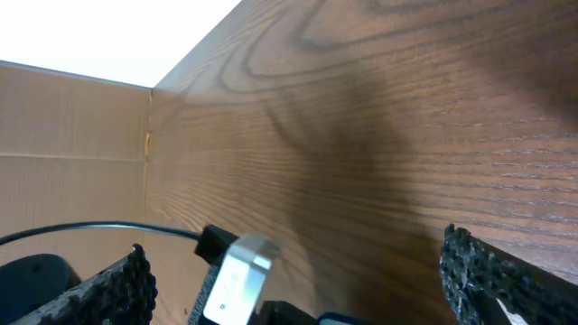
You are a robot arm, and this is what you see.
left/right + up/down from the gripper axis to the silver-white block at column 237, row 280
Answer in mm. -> Left by 26 millimeters and down by 52 millimeters
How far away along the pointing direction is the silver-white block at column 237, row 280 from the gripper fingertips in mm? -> 44 millimeters
